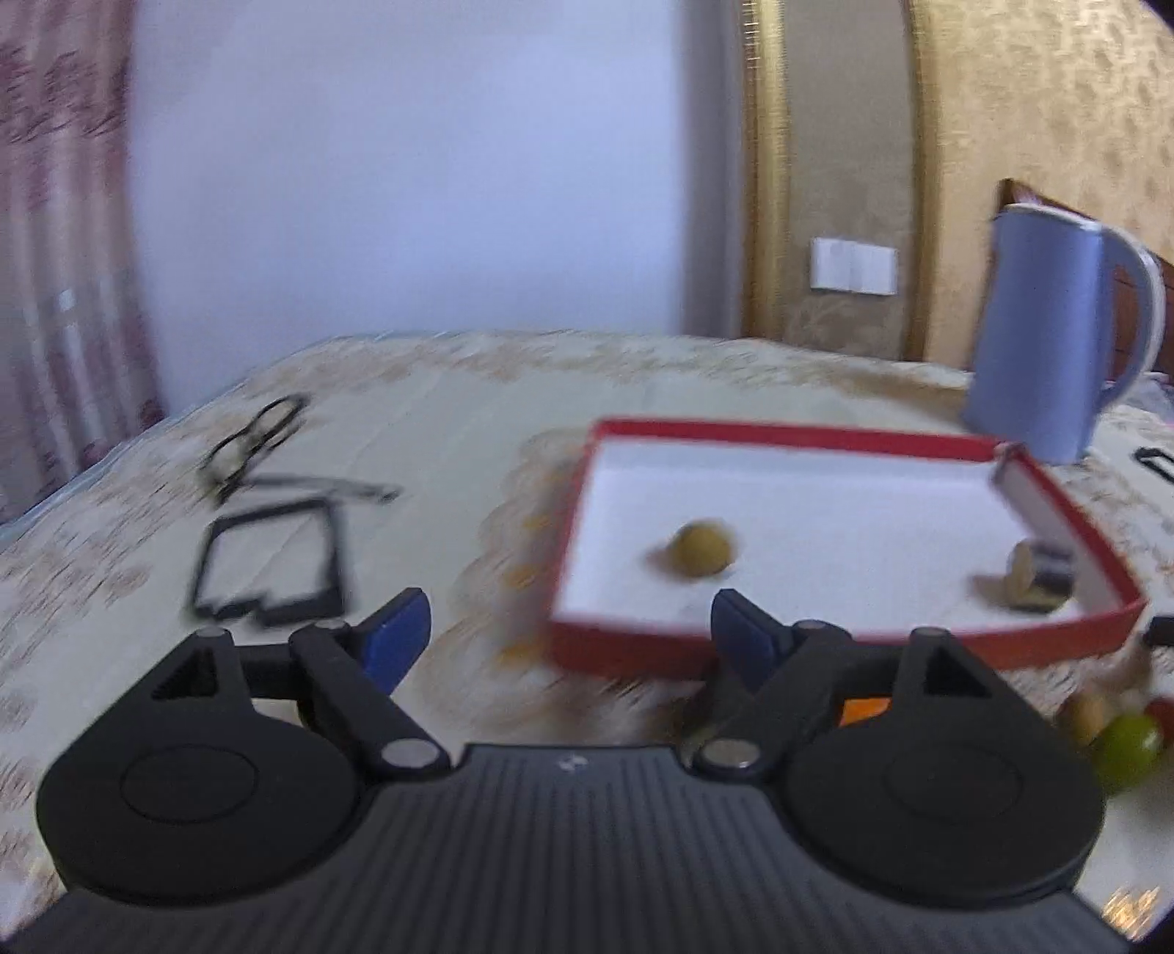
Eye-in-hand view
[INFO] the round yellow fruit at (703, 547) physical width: 0.034 meters
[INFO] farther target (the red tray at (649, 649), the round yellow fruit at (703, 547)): The round yellow fruit
